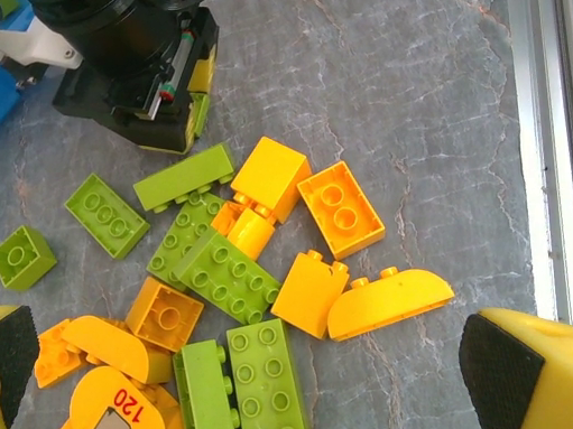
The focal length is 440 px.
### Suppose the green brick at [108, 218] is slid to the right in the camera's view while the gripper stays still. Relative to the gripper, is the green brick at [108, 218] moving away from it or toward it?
toward it

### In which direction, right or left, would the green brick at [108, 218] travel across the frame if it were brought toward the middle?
right

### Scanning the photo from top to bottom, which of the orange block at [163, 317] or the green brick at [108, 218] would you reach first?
the green brick

